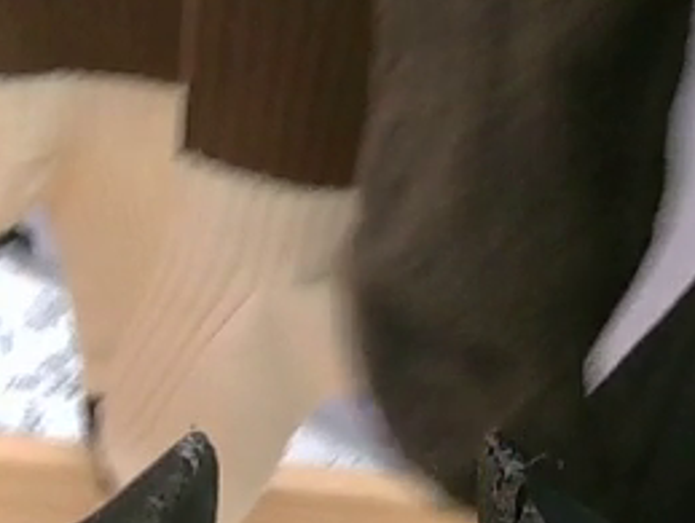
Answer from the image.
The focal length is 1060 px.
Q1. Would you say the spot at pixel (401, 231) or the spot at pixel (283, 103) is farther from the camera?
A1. the spot at pixel (283, 103)

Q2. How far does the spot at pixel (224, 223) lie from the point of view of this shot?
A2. 30.7 cm

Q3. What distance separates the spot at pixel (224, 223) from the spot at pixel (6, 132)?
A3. 8.3 cm

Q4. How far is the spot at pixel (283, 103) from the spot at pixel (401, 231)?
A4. 11.3 cm

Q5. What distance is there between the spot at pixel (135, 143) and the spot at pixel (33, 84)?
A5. 3.6 cm

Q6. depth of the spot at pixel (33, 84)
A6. 33.0 cm

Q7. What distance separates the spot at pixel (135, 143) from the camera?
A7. 34.5 cm

